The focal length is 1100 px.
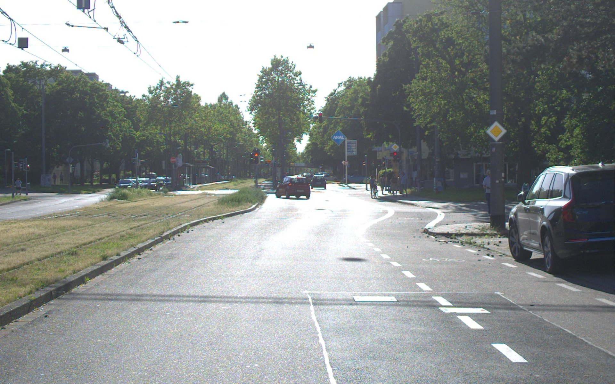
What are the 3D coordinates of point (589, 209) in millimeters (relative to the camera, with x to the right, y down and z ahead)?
(4333, 320, 16731)

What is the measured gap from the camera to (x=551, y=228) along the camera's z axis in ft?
58.9

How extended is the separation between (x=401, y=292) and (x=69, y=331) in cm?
540

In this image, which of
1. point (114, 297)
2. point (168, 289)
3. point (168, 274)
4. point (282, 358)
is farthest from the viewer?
point (168, 274)

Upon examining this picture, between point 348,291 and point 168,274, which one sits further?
point 168,274

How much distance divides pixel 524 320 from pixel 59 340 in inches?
191

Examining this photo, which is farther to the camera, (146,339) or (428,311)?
(428,311)

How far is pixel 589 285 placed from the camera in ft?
52.5

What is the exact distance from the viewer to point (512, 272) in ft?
58.9

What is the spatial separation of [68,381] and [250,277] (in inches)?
332

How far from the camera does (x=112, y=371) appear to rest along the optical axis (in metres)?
8.47

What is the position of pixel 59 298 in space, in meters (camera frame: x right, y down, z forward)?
(-2.93, 1.31, 13.06)

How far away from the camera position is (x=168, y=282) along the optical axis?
51.2 feet

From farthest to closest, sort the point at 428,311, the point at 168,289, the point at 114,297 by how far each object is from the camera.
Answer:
1. the point at 168,289
2. the point at 114,297
3. the point at 428,311

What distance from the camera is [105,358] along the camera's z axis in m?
9.04

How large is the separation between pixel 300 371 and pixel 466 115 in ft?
154

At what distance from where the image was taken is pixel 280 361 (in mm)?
8820

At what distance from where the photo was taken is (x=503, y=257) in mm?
21517

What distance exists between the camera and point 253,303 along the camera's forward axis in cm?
1303

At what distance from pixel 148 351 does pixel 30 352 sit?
39.0 inches

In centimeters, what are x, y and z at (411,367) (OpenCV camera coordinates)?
(84, 140, 865)

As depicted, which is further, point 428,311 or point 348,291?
point 348,291

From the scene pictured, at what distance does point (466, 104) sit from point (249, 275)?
128 feet
